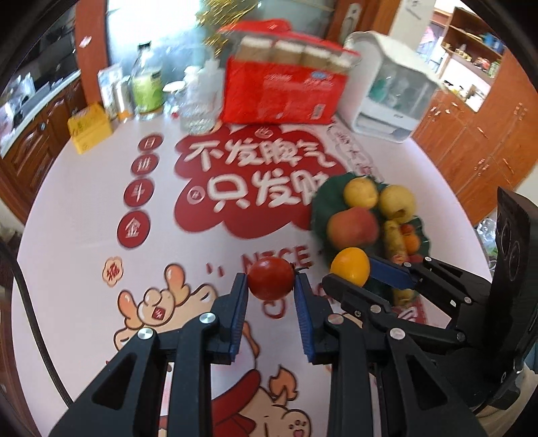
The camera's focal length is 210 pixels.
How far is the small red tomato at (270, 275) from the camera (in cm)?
12.4
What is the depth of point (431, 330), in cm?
7.6
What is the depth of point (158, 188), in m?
0.288
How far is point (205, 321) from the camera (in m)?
0.077
